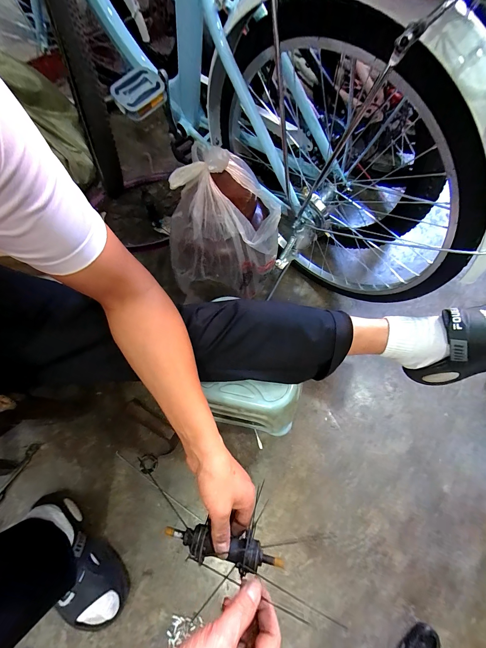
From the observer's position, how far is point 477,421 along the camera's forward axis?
67.9cm

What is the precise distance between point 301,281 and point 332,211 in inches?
10.35

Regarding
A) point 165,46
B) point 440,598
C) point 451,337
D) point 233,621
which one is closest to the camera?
point 233,621

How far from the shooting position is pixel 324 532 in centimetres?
58.9

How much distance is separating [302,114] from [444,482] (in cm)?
86.7

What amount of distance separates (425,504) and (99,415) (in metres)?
0.812

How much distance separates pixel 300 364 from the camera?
0.455 m

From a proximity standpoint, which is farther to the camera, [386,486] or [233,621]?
[386,486]

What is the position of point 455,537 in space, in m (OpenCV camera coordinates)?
(0.467, 0.471, 0.584)

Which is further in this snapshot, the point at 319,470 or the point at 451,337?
the point at 319,470

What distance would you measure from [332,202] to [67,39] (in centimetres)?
60.2

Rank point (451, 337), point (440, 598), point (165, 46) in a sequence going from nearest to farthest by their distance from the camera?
point (451, 337), point (440, 598), point (165, 46)

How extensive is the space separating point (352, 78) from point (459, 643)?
132.2 cm

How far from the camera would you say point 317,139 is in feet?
1.775

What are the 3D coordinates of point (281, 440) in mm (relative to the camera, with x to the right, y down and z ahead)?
(95, 289, 657)

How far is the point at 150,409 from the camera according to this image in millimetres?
680

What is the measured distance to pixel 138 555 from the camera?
22.66 inches

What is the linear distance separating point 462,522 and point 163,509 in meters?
0.672

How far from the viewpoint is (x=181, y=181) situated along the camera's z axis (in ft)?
1.533

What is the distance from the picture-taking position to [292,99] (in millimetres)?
498

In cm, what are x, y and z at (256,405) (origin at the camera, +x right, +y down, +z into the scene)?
(2.5, 14.8, 48.2)

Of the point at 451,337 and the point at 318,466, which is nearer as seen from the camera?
the point at 451,337

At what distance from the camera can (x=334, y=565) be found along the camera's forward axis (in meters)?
0.571
